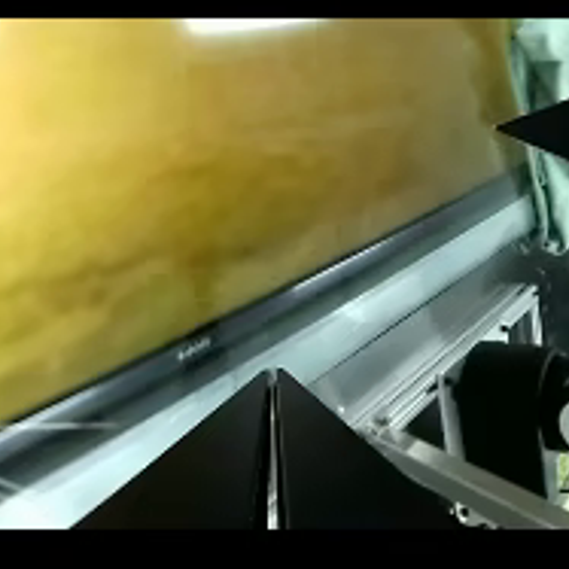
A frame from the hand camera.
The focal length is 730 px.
- distance from camera to pixel [460, 193]?
[1] 29 inches [2] 20 inches
- [1]
- Figure out the depth difference between pixel [488, 281] and the closer pixel [327, 287]
[1] 8 inches [2] 13 inches
- [1]
- What's the distance to pixel [108, 174] from the camera position?
[1] 26 inches [2] 44 inches [3] 16 inches
- [3]
- Pixel [129, 433] and pixel [257, 190]: which is further from the camera?
[1] pixel [257, 190] [2] pixel [129, 433]
- [1]
- Tell me the distance from the viewpoint to pixel [1, 89].
[1] 14 inches [2] 9 inches
- [1]
